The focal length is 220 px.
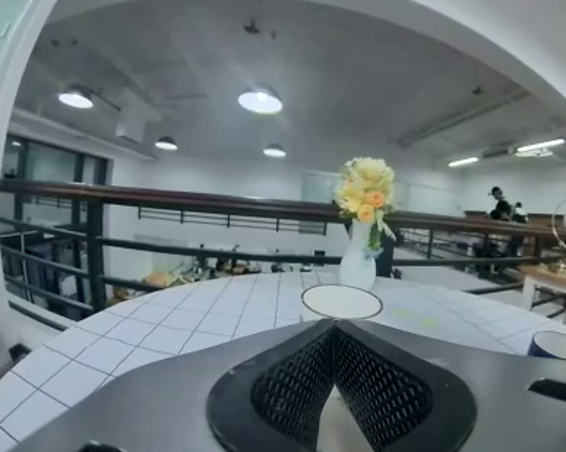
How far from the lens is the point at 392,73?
2.665 meters

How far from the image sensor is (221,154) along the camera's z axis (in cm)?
510.5

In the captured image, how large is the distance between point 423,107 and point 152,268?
7392 mm

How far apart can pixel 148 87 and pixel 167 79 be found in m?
0.529

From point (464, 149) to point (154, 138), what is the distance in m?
7.879

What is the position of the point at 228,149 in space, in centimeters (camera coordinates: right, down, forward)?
(-129.4, -174.7, 503.8)

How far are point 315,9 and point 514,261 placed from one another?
300.2cm

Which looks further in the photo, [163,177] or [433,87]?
[163,177]

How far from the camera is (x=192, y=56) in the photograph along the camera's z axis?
274.1 centimetres

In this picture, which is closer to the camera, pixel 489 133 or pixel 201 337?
pixel 201 337

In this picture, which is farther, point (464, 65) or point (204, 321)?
point (464, 65)

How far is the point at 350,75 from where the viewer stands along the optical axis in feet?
9.575

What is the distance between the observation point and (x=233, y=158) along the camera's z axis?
17.011 ft

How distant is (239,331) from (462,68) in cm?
390.8

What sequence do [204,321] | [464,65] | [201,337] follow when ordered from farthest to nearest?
[464,65]
[204,321]
[201,337]

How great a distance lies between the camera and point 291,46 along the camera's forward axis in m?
2.461

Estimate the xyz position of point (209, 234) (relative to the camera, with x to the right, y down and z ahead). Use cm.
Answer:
(-189.1, 23.3, 576.5)

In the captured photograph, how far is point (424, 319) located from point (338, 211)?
52.5 centimetres

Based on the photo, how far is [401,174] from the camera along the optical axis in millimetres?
5176

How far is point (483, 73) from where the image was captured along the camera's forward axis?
1974 mm

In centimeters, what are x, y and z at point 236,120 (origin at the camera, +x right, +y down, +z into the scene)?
(-109.5, -230.3, 465.6)

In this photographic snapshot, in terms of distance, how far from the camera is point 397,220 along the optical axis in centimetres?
84.1

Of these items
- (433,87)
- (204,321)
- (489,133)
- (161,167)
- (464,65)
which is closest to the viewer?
(204,321)
